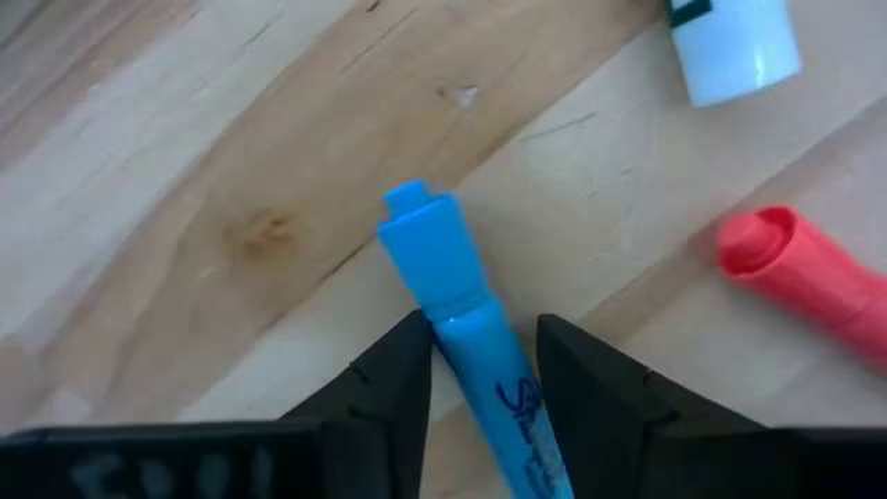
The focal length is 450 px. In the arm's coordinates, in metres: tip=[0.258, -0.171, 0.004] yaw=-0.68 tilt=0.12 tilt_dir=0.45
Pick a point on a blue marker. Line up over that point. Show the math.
Blue marker: pixel (451, 277)
Going straight down, the gripper lands at: (489, 331)
Error right in the image ≈ -0.010 m
Error up in the image ≈ 0.017 m
Image right, in the arm's axes = (cos(yaw), sin(yaw)) = (cos(-0.68), sin(-0.68)) = (0.778, -0.629)
Image up, in the arm's axes = (-sin(yaw), cos(yaw)) = (0.629, 0.778)
Move = error right × image right + error up × image up = -0.010 × (0.778, -0.629) + 0.017 × (0.629, 0.778) = (0.003, 0.020) m
Target = tip + move = (0.258, -0.171) + (0.003, 0.020) = (0.261, -0.151) m
Length of the move = √(0.003² + 0.020²) = 0.02022 m
Lined up before moving (within 0.02 m)? 0.02022 ≥ 0.02, so no
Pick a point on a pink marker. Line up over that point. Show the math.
Pink marker: pixel (811, 277)
Going straight down, the gripper lands at: (489, 331)
Error right in the image ≈ 0.066 m
Error up in the image ≈ 0.016 m
Image right, in the arm's axes = (cos(yaw), sin(yaw)) = (cos(-0.68), sin(-0.68)) = (0.778, -0.629)
Image up, in the arm's axes = (-sin(yaw), cos(yaw)) = (0.629, 0.778)
Move = error right × image right + error up × image up = 0.066 × (0.778, -0.629) + 0.016 × (0.629, 0.778) = (0.061, -0.029) m
Target = tip + move = (0.258, -0.171) + (0.061, -0.029) = (0.319, -0.200) m
Length of the move = √(0.061² + (-0.029)²) = 0.068 m
Lined up before moving (within 0.02 m)? 0.068 ≥ 0.02, so no
